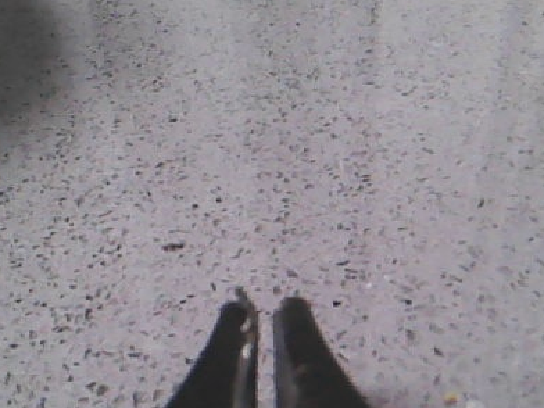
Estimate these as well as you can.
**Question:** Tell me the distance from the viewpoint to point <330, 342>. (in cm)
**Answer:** Estimated at 16.6 cm.

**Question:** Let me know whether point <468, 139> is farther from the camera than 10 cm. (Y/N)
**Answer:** Y.

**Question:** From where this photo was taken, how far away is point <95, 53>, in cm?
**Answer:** It's roughly 28.5 cm from the lens.

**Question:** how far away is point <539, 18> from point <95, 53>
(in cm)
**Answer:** About 18.8 cm, straight-line.

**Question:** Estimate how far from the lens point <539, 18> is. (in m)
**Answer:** Its depth is about 0.285 m.

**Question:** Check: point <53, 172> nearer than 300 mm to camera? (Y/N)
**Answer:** Y.

